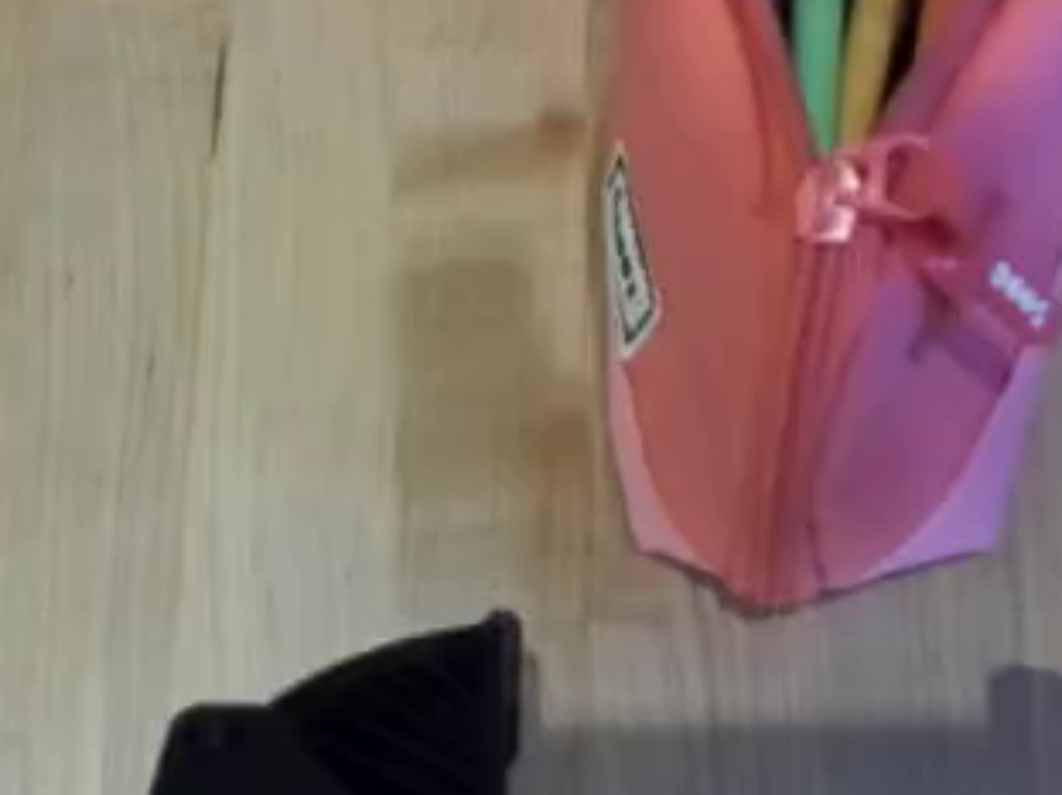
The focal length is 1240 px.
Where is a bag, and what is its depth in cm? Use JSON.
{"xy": [831, 281], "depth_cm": 18.8}
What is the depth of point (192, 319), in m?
0.296
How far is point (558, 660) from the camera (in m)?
0.267
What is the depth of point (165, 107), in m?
0.309
